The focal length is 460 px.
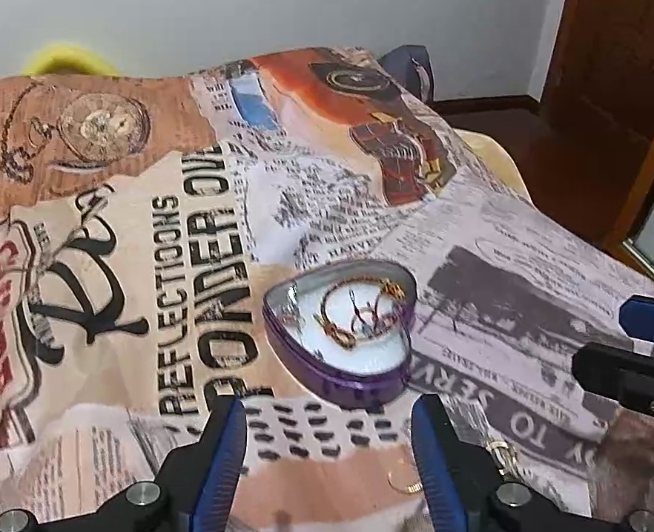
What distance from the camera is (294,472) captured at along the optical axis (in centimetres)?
21.5

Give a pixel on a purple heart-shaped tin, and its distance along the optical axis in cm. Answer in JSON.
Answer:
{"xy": [329, 380], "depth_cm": 25.1}

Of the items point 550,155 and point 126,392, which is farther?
point 550,155

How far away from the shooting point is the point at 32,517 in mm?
63

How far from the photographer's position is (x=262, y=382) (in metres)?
0.268

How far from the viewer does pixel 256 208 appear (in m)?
0.382

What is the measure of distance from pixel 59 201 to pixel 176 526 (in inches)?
18.72

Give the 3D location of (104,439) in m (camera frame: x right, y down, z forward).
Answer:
(-0.113, 0.086, 0.199)

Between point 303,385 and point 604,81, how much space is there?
2.022 metres

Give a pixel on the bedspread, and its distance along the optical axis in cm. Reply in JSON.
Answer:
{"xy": [152, 275], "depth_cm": 32.7}

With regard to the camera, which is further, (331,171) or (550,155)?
(550,155)

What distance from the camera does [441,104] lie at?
6.234 feet

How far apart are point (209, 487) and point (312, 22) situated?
158.2 cm

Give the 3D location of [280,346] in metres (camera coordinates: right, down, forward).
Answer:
(-0.028, 0.049, 0.276)

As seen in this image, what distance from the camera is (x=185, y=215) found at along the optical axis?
0.369 meters

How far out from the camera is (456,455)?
8.9 cm

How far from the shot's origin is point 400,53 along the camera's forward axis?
1.435 meters

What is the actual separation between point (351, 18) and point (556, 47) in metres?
1.078

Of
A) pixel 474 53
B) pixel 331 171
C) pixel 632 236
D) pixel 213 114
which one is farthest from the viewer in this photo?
pixel 474 53
